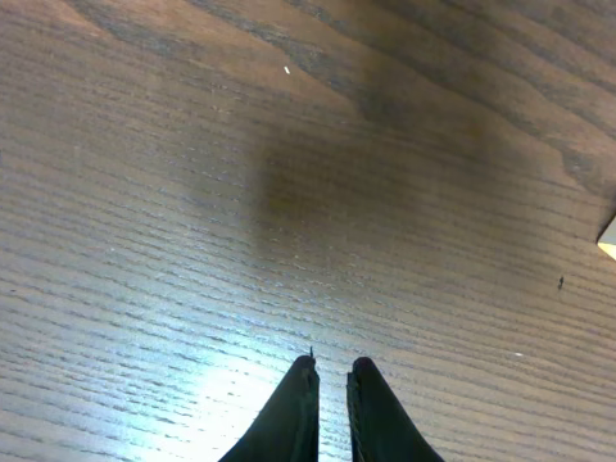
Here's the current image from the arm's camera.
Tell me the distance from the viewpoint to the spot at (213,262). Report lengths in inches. 5.7 in
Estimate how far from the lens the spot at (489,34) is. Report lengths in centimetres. 14.4 cm
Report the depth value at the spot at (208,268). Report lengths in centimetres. 14.6 cm
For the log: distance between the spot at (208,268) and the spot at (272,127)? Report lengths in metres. 0.053 m
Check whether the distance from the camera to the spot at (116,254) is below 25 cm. yes
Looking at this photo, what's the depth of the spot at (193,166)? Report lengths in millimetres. 142 mm
